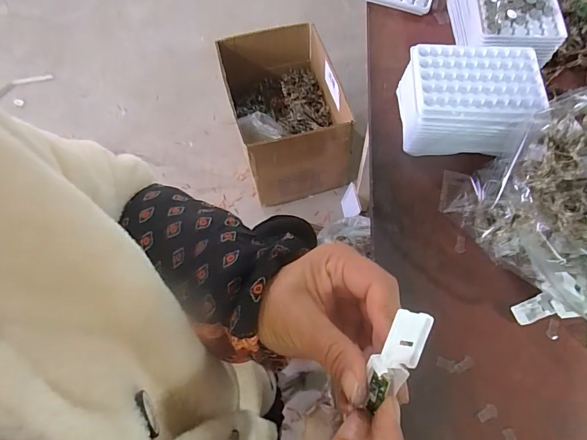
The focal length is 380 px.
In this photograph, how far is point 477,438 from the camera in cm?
30.3

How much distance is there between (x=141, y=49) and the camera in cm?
144.8

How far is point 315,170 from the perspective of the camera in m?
1.077

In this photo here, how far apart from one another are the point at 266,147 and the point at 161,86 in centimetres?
66.1

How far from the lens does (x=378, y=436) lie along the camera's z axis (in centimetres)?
16.9

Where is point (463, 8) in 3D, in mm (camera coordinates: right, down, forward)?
(204, -255, 430)

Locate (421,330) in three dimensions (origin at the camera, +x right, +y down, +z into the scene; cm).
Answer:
(6.3, 5.4, 18.4)

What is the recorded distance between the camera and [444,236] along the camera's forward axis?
369 millimetres

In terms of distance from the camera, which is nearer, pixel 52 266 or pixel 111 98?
pixel 52 266

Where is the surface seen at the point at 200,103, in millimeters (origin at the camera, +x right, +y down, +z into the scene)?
(-314, -406, 1348)

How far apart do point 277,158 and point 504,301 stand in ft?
2.333

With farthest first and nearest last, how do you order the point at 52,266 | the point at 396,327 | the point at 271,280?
the point at 271,280 > the point at 52,266 > the point at 396,327

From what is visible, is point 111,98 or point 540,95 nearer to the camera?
point 540,95

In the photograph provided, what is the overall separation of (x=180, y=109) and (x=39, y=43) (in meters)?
0.659

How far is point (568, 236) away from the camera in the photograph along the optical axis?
0.304 metres

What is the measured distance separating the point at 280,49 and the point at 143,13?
0.818m

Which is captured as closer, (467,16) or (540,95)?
(540,95)

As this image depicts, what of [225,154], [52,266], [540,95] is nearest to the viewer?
[52,266]

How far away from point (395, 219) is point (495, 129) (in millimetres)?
131

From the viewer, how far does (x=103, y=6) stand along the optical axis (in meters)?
1.648

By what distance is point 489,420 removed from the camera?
1.009 ft

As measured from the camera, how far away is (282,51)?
3.741 ft

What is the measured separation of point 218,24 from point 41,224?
159.0 centimetres
